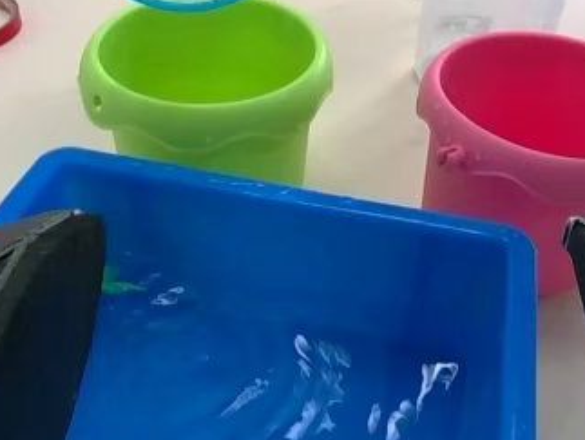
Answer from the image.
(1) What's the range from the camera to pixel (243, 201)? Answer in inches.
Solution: 10.5 in
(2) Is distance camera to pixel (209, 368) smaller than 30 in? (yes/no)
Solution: yes
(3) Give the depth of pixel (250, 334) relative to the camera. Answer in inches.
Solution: 11.5 in
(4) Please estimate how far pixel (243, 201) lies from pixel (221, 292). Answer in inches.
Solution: 1.8 in
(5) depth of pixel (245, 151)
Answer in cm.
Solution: 30.7 cm
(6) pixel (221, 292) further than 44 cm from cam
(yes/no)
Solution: no
